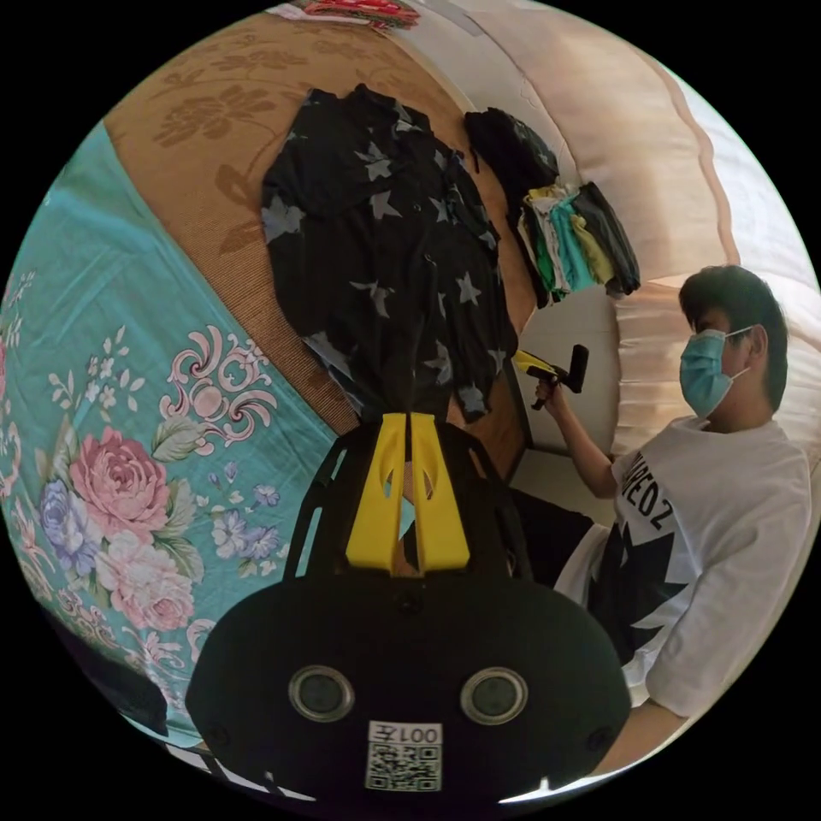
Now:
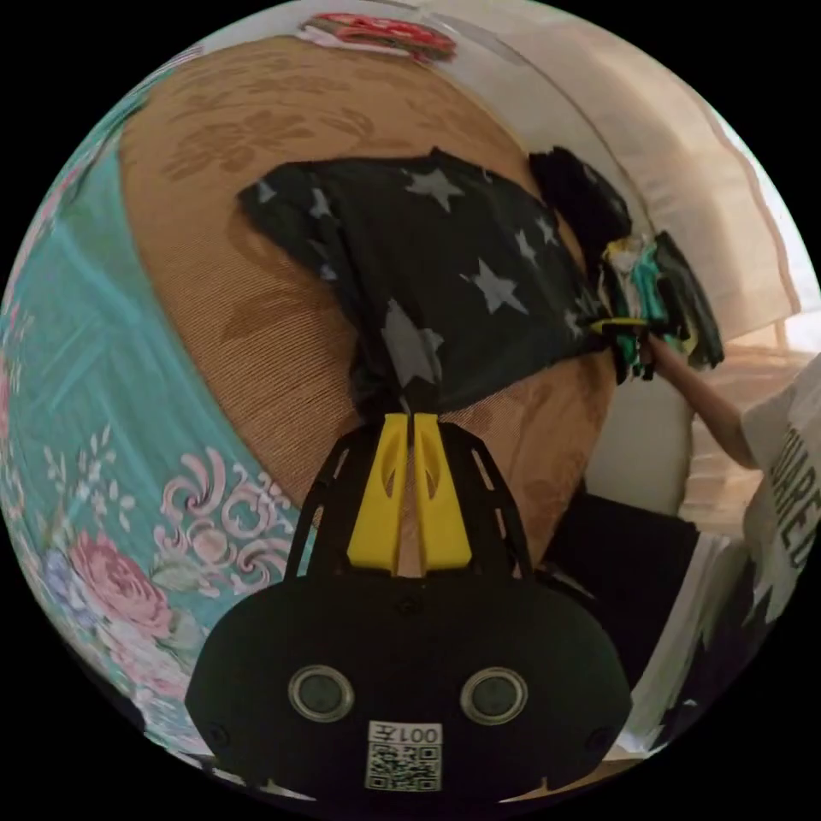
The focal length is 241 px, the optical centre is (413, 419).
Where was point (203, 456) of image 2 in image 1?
[206, 331]
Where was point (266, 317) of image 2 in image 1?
[250, 238]
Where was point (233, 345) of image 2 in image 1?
[228, 256]
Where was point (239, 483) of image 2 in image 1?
[232, 348]
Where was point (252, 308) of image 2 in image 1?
[240, 232]
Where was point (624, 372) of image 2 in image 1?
[545, 298]
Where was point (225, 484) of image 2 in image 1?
[221, 350]
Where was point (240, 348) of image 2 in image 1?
[233, 258]
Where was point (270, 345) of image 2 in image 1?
[254, 255]
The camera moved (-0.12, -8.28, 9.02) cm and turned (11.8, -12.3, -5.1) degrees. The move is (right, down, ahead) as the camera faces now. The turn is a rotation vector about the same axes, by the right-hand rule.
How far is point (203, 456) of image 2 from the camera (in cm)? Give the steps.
Same point in image 1: (206, 331)
Lens distortion: too large to triangulate
Depth by eye ≈ 12.8 cm
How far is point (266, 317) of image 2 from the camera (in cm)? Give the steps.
Same point in image 1: (250, 238)
Lens distortion: too large to triangulate
Depth by eye ≈ 14.9 cm
